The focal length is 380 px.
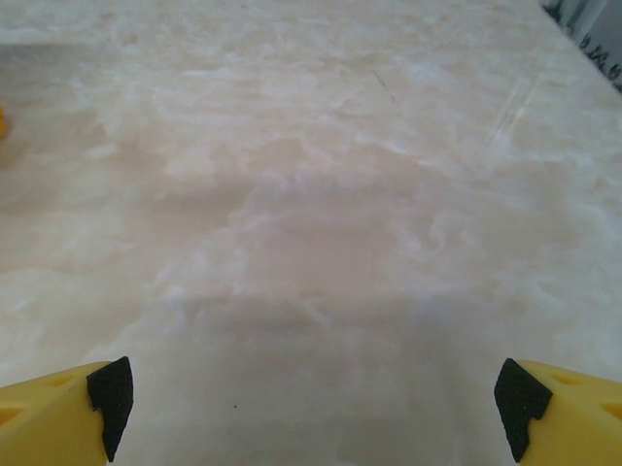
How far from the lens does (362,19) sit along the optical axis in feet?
1.106

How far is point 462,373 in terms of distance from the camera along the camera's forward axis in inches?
6.18

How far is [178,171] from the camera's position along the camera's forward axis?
21.7cm

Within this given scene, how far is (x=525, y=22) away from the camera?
350mm

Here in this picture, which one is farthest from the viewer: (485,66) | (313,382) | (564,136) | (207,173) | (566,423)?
(485,66)

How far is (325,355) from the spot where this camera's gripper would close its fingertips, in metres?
0.068

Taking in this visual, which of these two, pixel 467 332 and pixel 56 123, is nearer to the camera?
pixel 467 332

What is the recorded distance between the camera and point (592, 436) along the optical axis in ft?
0.206

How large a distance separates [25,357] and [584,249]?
0.872 ft

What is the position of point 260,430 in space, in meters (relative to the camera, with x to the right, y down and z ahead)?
(-0.019, 0.072, 0.141)

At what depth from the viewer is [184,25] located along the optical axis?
31.6 centimetres

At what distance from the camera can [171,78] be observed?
27.1 centimetres

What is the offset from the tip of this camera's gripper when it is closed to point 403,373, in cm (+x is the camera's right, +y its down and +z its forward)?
(3.7, 2.1, 6.3)

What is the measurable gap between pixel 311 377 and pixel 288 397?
0.012m

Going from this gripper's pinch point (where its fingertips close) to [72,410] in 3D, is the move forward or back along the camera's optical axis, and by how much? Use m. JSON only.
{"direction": "back", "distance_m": 0.021}

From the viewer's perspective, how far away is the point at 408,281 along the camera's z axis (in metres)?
0.182

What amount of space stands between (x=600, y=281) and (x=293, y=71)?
234 millimetres

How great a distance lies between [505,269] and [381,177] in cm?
8.3

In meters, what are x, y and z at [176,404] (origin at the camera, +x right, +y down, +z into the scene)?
(-0.052, 0.064, 0.145)

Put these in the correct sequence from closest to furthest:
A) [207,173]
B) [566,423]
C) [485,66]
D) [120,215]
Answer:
1. [566,423]
2. [120,215]
3. [207,173]
4. [485,66]

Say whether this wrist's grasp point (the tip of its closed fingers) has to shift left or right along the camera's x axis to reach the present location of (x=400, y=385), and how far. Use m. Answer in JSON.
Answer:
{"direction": "right", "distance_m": 0.035}

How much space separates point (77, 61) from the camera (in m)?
0.279

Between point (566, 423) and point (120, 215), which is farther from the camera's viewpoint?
point (120, 215)

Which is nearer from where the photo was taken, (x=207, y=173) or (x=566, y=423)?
(x=566, y=423)

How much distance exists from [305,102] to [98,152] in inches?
5.28

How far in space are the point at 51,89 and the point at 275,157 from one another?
6.56 inches

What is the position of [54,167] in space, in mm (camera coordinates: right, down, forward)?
(-146, -40, 215)
